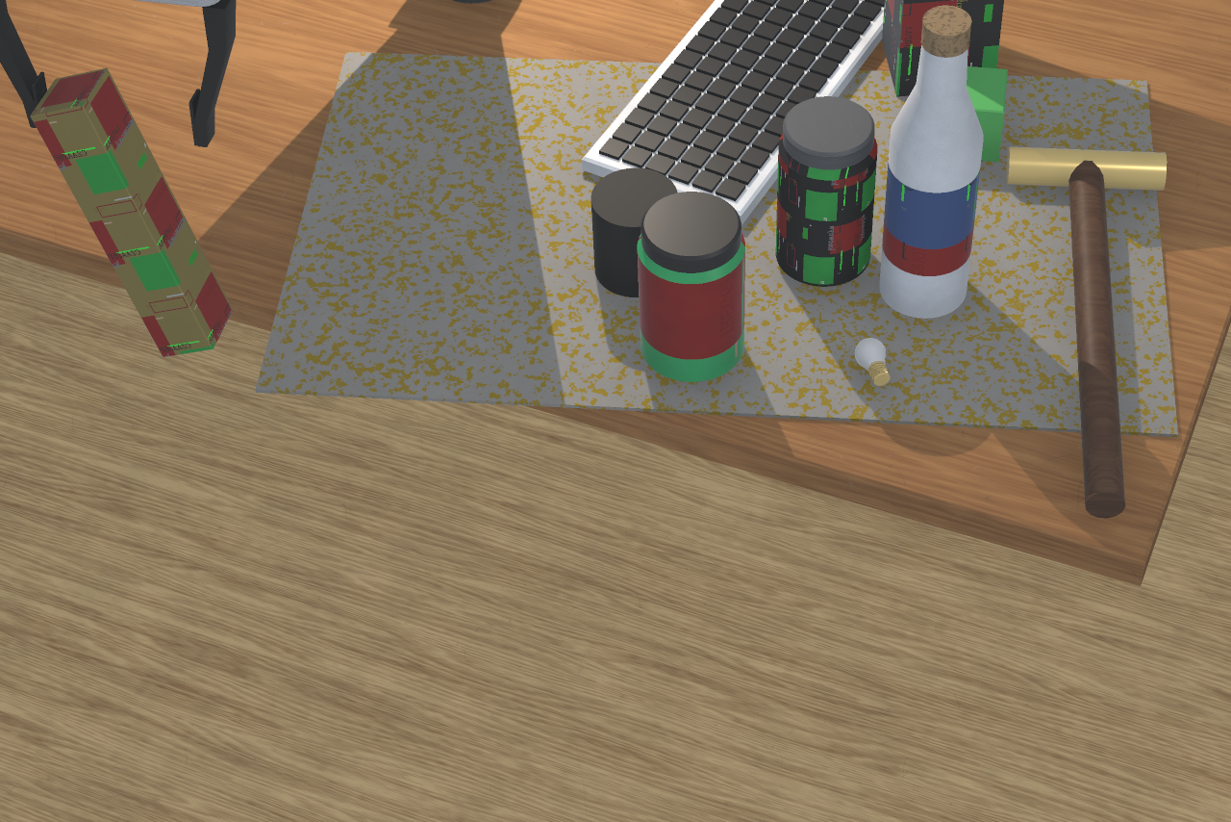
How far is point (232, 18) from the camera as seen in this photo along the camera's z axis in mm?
1370

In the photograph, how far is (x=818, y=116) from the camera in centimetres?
156.2

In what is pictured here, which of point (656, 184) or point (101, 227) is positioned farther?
point (656, 184)

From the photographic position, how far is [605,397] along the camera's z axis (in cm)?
156.7

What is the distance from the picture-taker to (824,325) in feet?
5.266

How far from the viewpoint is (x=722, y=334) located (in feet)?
5.054

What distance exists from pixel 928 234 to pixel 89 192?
538 mm

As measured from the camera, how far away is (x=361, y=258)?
5.459 ft

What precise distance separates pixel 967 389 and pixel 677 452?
866mm

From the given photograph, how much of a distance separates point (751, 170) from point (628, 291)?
5.52 inches

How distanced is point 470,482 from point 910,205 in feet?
3.088

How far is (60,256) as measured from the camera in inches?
66.71

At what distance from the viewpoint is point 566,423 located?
244.1 cm

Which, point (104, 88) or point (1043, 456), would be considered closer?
point (104, 88)

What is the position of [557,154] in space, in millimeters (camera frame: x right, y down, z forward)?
(-43, -188, 1732)

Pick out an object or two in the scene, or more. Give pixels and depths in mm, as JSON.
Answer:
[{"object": "hammer", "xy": [1092, 294], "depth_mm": 1582}, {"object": "jar", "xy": [691, 287], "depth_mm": 1501}]

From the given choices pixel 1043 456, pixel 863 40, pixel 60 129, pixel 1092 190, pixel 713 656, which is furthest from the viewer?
pixel 713 656

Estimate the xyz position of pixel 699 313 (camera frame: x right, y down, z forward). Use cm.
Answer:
(5.4, -6.3, 151.8)
